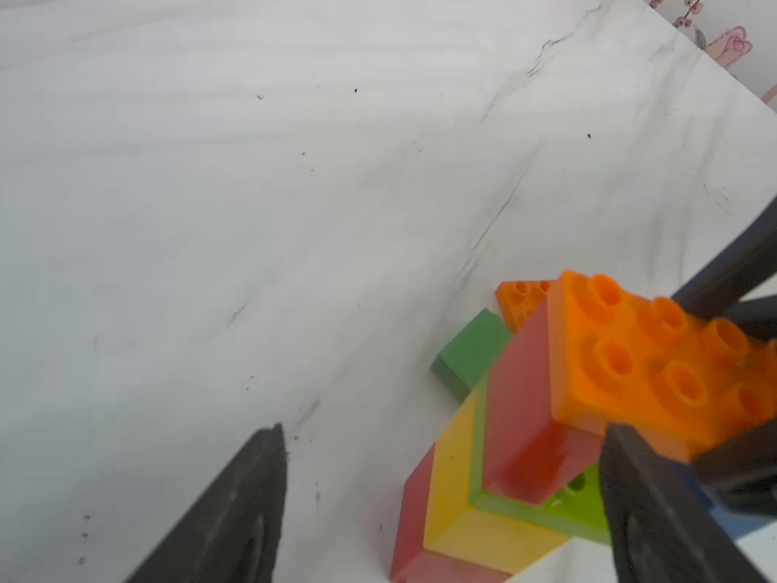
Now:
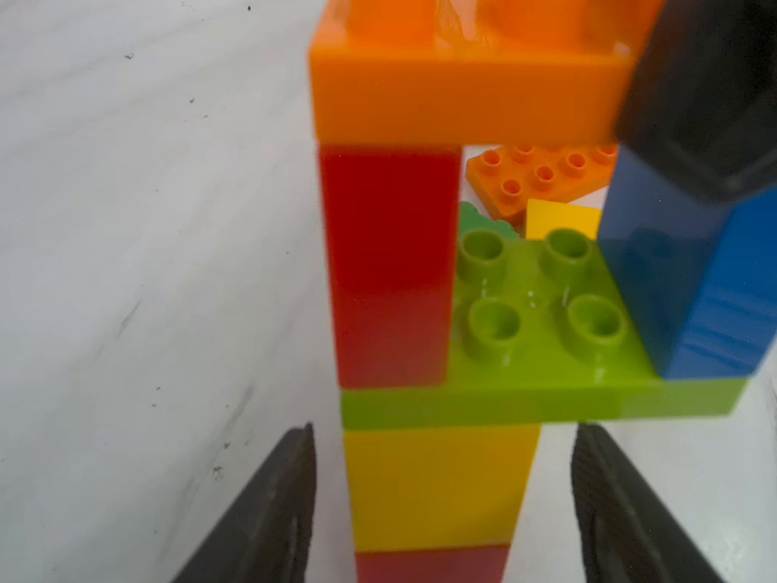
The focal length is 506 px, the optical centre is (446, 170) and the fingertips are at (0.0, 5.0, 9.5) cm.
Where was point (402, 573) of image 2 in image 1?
[440, 565]
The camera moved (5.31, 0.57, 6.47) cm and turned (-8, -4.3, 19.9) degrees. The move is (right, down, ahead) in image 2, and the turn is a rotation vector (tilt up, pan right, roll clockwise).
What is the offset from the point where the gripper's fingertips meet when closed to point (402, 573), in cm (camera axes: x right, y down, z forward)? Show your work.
Same point in image 1: (440, 565)
Lens distortion: small
With the camera's turn undone = (440, 565) rotated by (8, 4.3, -19.9) degrees = (589, 441)
Disparity in x = 589 - 402 = 187 px
Pixels from centre = 589 - 446 = 143 px
Depth = (focal length * move right - pixels from centre * move ahead) / disparity = (506 * 5.31 - 143 * 6.47) / 187 = (2686.86 - 925.21) / 187 = 1761.65 / 187 = 9.4 cm
Right of the camera: about -0.8 cm
Down from the camera: about 7.0 cm
From the fingertips = (right, down, depth) - fingertips = (-0.8, 7.0, 9.4) - (0.0, 5.0, 9.5) = (-0.8, 2.0, -0.1) cm
Between the fingers? maybe
